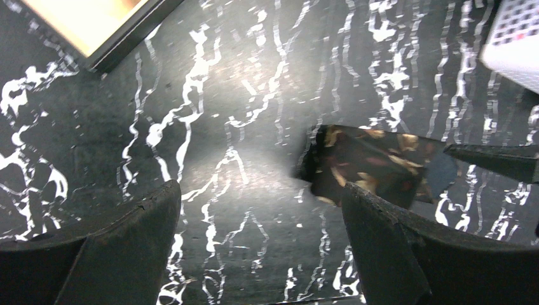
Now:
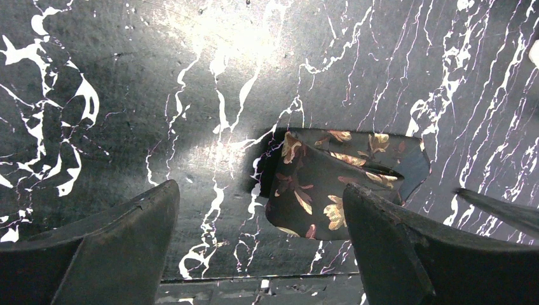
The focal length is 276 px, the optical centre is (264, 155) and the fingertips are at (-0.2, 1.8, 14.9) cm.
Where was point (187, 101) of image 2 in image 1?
[134, 170]
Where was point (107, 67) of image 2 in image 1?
[68, 157]
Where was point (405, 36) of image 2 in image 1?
[326, 76]
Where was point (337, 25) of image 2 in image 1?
[253, 84]
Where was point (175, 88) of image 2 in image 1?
[122, 162]
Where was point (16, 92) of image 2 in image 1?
[8, 186]
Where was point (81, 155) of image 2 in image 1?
[60, 223]
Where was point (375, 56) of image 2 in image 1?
[300, 100]
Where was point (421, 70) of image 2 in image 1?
[354, 100]
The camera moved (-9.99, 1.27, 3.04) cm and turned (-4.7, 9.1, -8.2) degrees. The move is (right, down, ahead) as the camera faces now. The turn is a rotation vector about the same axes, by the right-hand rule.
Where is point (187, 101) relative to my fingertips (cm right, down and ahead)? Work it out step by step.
In image 1: (134, 170)
Lens distortion: small
Without the rotation = (134, 170) rotated by (4.7, -9.1, 8.2) degrees = (76, 124)
Parallax in x = 76 - 187 = -111 px
Pixels from centre = 76 - 264 = -188 px
Depth = (focal length * move right - pixels from centre * move ahead) / parallax = (276 * (-9.99) - (-188) * 3.04) / (-111) = (-2757.24 - (-571.52)) / (-111) = -2185.72 / (-111) = 19.7 cm
Right of the camera = (x - centre x) * depth / focal length = (187 - 264) * 19.7 / 276 = -5.5 cm
Down from the camera = (y - centre y) * depth / focal length = (101 - 155) * 19.7 / 276 = -3.9 cm
Offset = (right, down, depth) - fingertips = (-5.5, -3.9, 19.7) - (-0.2, 1.8, 14.9) = (-5.3, -5.7, 4.8) cm
Between the fingers? no
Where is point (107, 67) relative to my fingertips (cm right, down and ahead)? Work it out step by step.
In image 1: (68, 157)
Lens distortion: small
Without the rotation = (68, 157) rotated by (4.7, -9.1, 8.2) degrees = (-5, 97)
Parallax in x = -5 - 107 = -112 px
Pixels from centre = -5 - 264 = -269 px
Depth = (focal length * move right - pixels from centre * move ahead) / parallax = (276 * (-9.99) - (-269) * 3.04) / (-112) = (-2757.24 - (-817.76)) / (-112) = -1939.48 / (-112) = 17.3 cm
Right of the camera: about -10.0 cm
Down from the camera: about -5.6 cm
Offset = (right, down, depth) - fingertips = (-10.0, -5.6, 17.3) - (-0.2, 1.8, 14.9) = (-9.8, -7.4, 2.4) cm
Between the fingers? no
